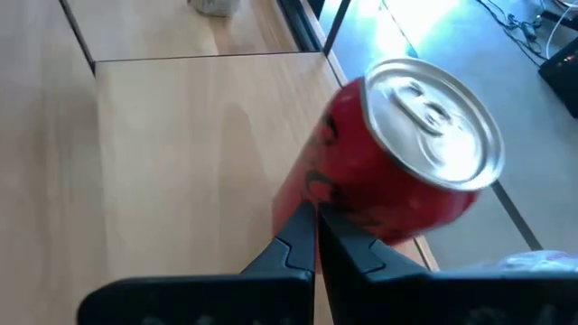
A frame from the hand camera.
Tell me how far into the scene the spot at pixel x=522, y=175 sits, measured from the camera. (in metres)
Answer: 1.588 m
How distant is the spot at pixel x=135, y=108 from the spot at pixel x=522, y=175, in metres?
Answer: 1.940 m
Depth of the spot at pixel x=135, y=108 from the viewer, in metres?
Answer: 0.212 m
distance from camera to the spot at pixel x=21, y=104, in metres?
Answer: 0.238 m
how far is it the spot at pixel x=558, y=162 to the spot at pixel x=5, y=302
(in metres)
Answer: 2.331 m
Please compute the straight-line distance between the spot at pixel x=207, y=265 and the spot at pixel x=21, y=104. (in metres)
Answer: 0.214 m
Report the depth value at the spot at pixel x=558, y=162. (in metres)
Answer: 1.722 m
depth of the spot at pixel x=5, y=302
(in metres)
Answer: 0.177 m
